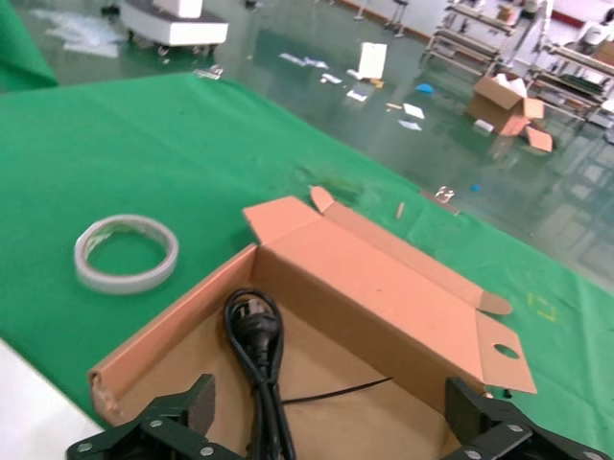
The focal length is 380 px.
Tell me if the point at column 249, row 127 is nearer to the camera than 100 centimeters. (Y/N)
Y

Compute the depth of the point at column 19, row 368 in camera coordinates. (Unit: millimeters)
258 millimeters

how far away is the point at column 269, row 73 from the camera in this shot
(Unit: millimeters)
3243 millimeters

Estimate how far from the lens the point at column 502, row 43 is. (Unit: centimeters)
531.3 centimeters

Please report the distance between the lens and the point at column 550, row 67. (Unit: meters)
5.541 meters

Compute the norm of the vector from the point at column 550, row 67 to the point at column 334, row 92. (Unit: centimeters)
417.6 centimeters

